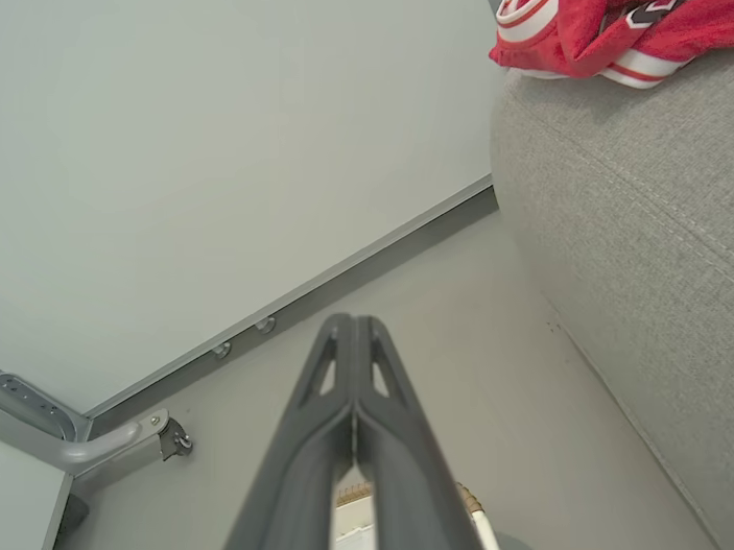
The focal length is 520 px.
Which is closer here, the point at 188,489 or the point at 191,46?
the point at 191,46

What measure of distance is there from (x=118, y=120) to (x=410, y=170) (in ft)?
1.327

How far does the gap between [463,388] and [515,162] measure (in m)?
0.332

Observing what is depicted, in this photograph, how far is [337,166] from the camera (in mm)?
735

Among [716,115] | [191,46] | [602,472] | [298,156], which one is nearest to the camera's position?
[716,115]

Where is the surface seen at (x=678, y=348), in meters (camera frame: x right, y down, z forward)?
(0.148, 0.035, 0.251)

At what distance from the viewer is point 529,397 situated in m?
0.588

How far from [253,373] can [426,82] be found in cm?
54.4

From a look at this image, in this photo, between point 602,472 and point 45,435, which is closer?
point 602,472

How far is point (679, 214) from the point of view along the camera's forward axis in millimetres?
250

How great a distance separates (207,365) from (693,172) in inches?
34.90

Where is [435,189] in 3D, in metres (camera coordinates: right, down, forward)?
(0.103, -0.128, 0.784)

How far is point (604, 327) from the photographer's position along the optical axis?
0.332 m

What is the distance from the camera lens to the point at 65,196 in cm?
69.1

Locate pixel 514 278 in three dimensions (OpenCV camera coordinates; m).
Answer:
(0.202, 0.005, 0.719)

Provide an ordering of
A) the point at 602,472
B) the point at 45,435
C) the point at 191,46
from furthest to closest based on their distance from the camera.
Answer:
the point at 45,435 → the point at 191,46 → the point at 602,472

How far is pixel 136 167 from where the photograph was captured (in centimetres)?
68.5

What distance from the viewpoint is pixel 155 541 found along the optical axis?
73.5 cm

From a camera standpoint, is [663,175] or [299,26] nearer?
[663,175]

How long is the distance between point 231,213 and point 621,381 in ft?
1.853

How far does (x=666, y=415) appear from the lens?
0.959ft

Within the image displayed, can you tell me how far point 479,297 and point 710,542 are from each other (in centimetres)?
37.9

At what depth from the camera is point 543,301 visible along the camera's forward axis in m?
0.668
